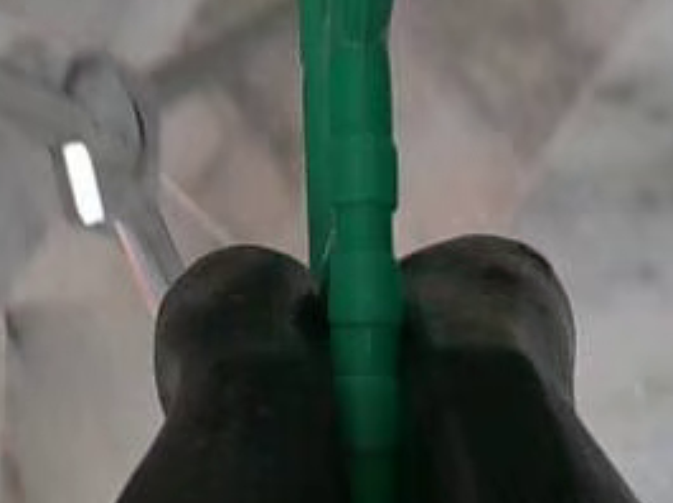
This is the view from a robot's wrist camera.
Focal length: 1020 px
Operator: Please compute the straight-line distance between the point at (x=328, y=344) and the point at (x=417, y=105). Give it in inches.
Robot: 26.7 in
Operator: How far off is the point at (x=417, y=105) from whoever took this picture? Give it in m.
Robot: 0.745 m
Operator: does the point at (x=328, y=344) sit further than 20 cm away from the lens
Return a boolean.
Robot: False
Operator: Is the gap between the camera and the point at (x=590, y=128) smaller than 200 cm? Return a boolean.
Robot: True
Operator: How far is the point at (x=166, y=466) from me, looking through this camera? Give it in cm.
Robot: 6.6 cm
